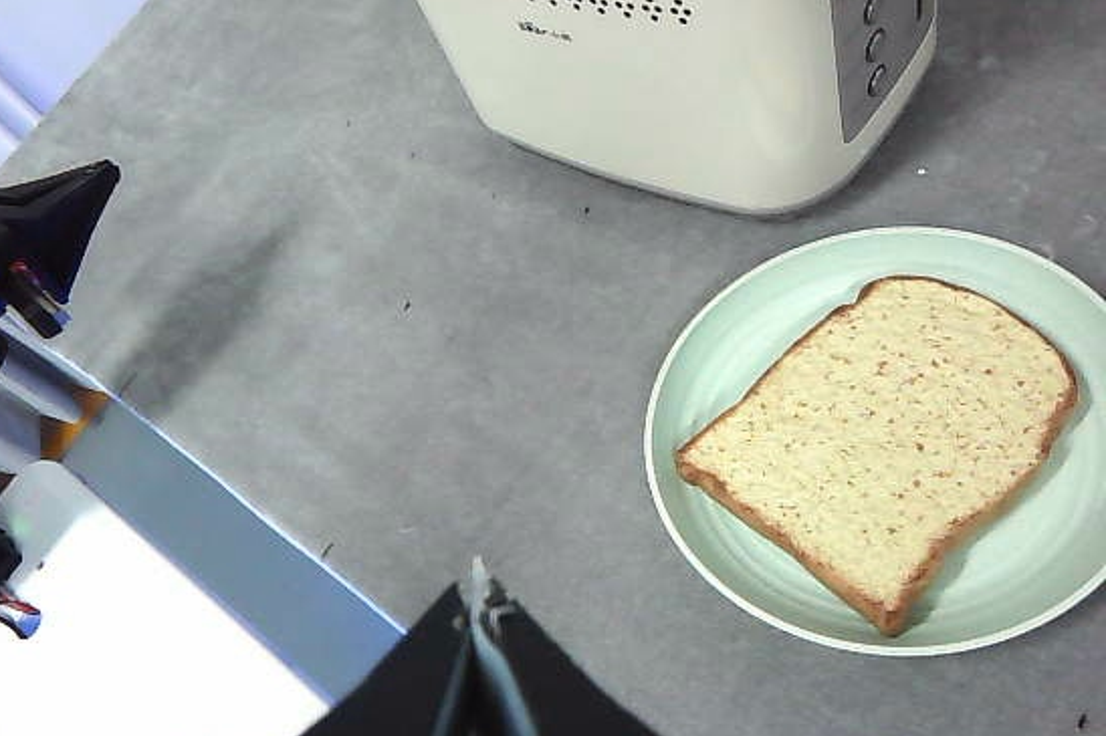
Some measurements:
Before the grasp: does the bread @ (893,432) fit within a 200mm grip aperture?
yes
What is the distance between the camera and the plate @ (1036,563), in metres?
0.35m
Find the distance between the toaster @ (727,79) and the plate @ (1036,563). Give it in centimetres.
23cm
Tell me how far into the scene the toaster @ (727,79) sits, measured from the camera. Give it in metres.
0.38m
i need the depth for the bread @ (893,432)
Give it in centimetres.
38cm
